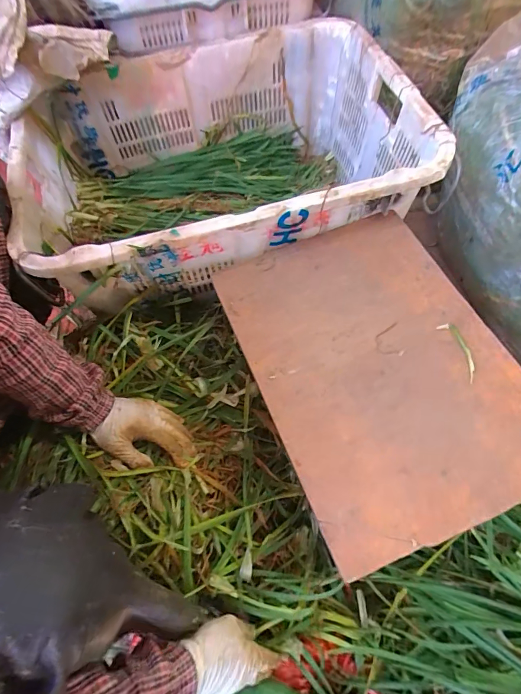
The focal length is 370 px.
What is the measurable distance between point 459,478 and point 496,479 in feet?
0.13

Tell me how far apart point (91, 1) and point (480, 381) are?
895mm

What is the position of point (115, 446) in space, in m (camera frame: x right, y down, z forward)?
(-0.202, 0.140, 0.511)

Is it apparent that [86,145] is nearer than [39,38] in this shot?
No

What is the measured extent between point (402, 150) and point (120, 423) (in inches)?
26.89

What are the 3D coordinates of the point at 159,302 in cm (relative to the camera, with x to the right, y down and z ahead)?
(-18.5, -8.0, 67.0)

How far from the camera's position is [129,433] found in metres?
0.52

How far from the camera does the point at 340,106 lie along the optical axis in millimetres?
853

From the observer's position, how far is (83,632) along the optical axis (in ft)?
0.80

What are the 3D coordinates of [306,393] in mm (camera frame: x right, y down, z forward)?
(61, 61, 492)

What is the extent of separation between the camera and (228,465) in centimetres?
56.8

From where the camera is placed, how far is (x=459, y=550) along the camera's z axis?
59.1cm

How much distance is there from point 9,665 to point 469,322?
1.936 ft

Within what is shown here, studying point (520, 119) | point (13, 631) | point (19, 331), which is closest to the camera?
point (13, 631)

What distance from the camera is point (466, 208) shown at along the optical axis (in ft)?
2.25

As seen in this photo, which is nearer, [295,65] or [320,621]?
[320,621]

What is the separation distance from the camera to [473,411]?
0.47m

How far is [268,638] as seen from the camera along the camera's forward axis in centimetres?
51.7

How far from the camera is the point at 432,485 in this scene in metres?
0.43

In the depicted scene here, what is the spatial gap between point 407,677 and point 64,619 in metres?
0.47

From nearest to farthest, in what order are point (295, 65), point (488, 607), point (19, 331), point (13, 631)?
point (13, 631) < point (19, 331) < point (488, 607) < point (295, 65)

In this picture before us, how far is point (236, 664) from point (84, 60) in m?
0.87

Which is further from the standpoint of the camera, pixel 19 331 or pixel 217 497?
pixel 217 497
